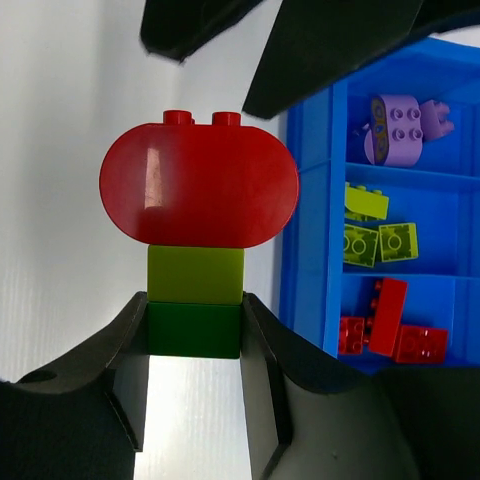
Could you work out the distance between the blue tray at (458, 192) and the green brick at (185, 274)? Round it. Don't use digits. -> Thirty-six centimetres
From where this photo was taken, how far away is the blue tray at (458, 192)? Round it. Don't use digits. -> Thirty-seven centimetres
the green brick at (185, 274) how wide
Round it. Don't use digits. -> Two centimetres
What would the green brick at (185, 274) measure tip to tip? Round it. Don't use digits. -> Three centimetres
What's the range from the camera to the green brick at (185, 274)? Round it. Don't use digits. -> Thirteen centimetres
